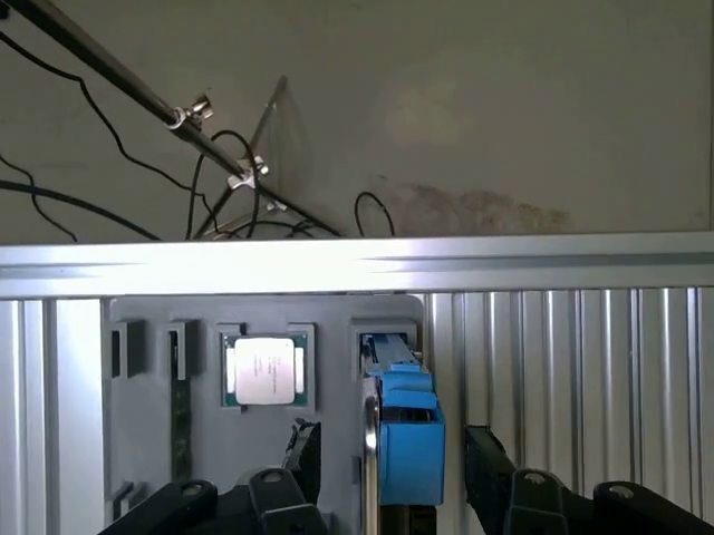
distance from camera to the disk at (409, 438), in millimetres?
The disk at (409, 438) sits about 137mm away.

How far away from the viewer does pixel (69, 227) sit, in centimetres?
The camera is 114.0cm from pixel (69, 227).

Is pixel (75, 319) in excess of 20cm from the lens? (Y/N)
Y

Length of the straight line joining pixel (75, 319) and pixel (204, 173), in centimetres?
Best guess: 90.7cm.

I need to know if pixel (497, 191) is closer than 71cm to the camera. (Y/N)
N

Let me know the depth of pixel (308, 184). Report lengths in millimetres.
Estimated at 1131mm.

